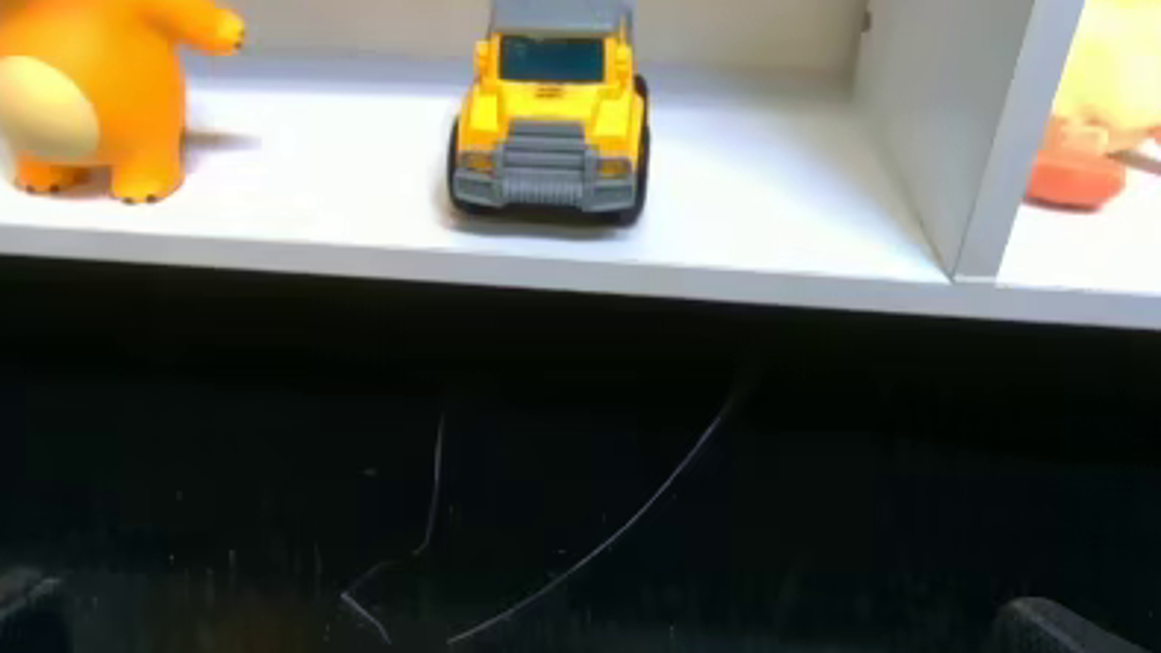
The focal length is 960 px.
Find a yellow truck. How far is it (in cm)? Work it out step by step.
Pixel: (551, 119)
Edges: (474, 79), (644, 92)
Size in the image = √((644 − 474)² + (92 − 79)²) = 170 px
Real size ≈ 5.3 cm
Depth = focal length × real size ÷ size in the image = 960 × 5.3 ÷ 170 = 29.9 cm
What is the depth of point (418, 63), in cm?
45.8
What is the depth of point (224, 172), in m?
0.35
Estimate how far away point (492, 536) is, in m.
0.32
